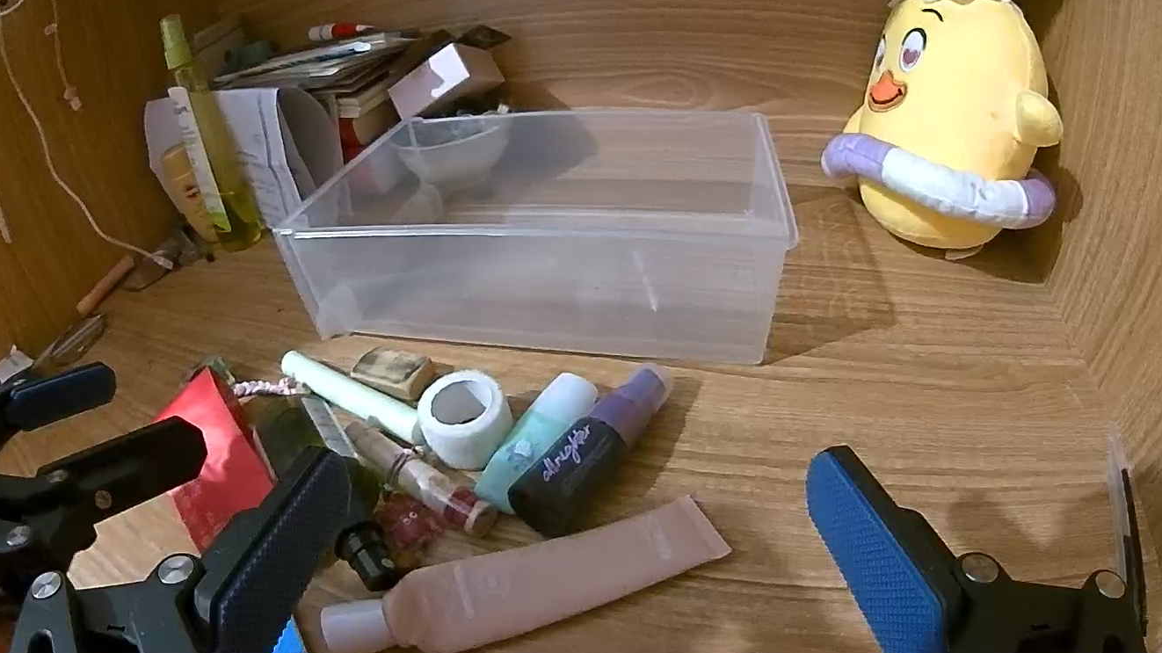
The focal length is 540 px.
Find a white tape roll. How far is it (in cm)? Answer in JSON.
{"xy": [452, 432], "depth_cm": 21.3}
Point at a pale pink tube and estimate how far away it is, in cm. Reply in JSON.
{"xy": [466, 603], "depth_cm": 16.4}
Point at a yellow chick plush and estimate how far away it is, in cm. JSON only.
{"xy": [949, 127], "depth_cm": 24.2}
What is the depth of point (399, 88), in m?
0.409
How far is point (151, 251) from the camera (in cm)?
45.2
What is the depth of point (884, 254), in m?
0.320
